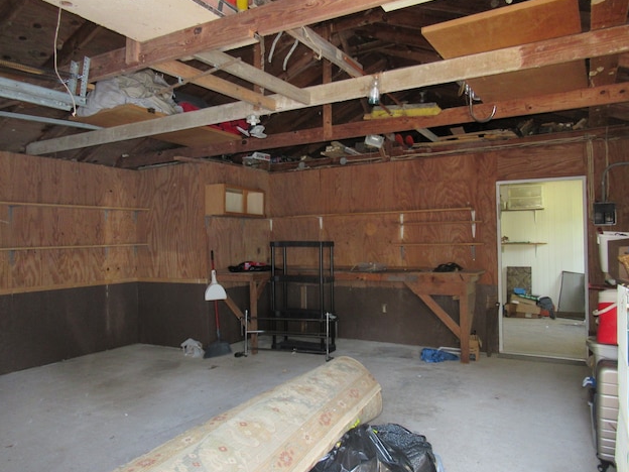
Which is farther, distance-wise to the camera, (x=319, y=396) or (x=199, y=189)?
(x=199, y=189)

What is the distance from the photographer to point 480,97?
363cm

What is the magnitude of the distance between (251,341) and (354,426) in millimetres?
3564

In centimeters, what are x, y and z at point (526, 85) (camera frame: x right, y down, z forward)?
(162, -115, 328)

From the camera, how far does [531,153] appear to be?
5.18 m

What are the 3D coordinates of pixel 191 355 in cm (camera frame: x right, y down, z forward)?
(-160, 154, 552)

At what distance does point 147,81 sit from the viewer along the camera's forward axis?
3.46 metres

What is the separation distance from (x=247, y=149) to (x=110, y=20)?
298 cm

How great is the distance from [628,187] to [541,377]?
2302 millimetres

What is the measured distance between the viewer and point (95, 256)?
5851 millimetres

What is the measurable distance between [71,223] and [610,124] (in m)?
6.54

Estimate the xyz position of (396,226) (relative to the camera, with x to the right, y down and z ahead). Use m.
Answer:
(1.16, -0.14, 6.07)

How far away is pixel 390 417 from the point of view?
3461 mm

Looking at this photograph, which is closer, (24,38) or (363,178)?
(24,38)

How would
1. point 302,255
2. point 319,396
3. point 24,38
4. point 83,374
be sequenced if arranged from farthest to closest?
point 302,255
point 83,374
point 24,38
point 319,396

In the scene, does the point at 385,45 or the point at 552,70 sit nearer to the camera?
the point at 552,70

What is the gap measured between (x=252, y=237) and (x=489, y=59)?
466cm

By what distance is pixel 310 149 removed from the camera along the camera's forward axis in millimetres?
6992

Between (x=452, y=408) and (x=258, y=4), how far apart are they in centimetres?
338

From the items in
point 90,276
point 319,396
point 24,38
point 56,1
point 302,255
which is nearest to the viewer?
point 56,1

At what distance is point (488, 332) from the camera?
5.42 m

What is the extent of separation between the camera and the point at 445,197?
226 inches

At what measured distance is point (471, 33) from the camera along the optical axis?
2526mm
